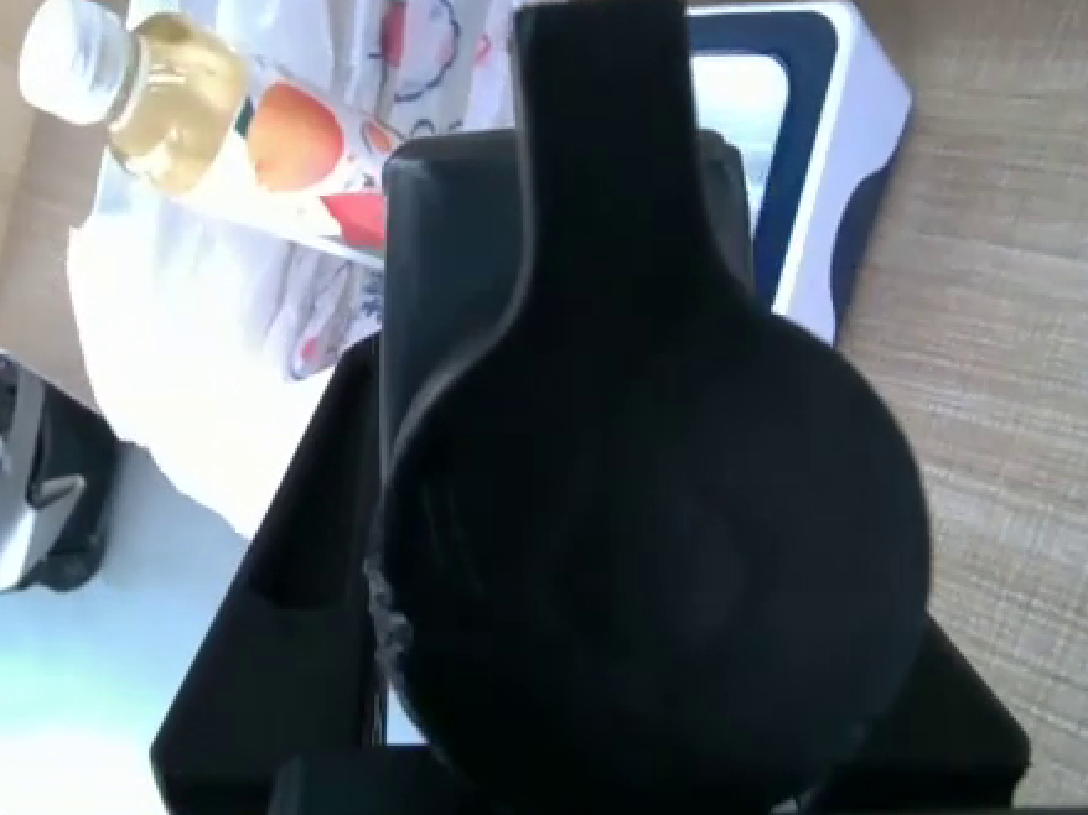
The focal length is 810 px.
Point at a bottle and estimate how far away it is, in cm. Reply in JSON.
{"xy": [246, 144], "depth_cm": 30.2}
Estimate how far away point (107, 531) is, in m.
1.984
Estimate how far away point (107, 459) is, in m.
1.922
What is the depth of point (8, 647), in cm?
223.6
